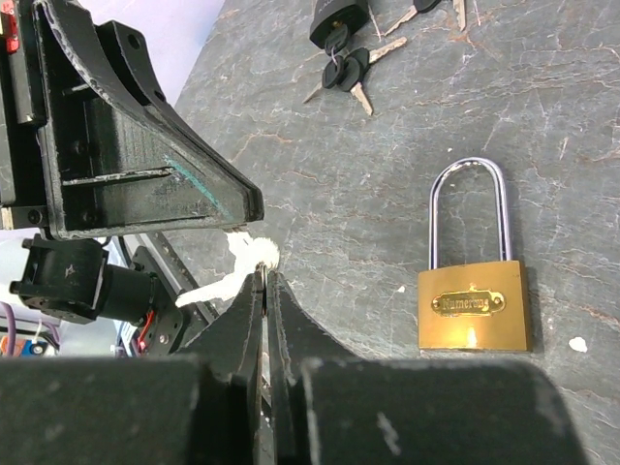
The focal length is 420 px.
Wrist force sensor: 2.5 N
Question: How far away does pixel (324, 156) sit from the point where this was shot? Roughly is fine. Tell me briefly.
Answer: Looks like 369 mm.

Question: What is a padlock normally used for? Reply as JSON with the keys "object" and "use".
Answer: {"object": "padlock", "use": "locking things such as doors, gates or boxes shut"}

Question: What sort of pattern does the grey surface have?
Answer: It has thin, irregular veins running across it, like stone.

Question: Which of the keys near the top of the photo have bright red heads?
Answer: None of them do; the key heads that can be seen there are black.

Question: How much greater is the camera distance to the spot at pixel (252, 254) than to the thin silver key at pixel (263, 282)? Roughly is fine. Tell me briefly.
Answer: Approximately 24 mm.

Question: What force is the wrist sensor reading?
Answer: The wrist force sensor is reading 2.5 N.

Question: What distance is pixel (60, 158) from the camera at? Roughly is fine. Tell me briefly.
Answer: The depth is 165 mm.

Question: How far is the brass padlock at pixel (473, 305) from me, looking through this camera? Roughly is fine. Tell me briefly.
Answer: 225 mm, roughly.

